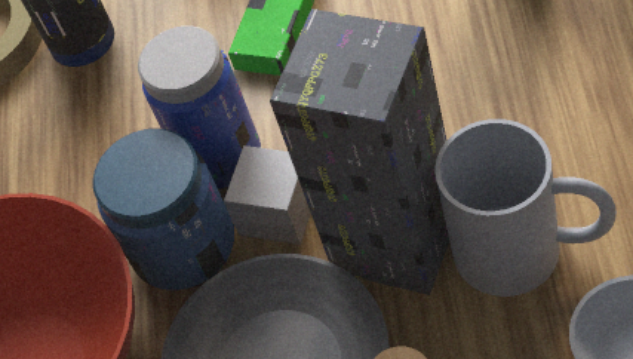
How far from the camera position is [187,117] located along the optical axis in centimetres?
90.6

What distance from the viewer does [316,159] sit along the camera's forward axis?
0.805 metres

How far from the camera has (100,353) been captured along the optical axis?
3.020 feet

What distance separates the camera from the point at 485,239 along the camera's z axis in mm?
839

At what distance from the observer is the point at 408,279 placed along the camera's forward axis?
897 mm

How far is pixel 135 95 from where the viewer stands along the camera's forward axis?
3.438ft

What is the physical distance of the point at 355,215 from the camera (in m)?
0.848

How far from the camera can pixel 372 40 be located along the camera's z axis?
77.6 centimetres
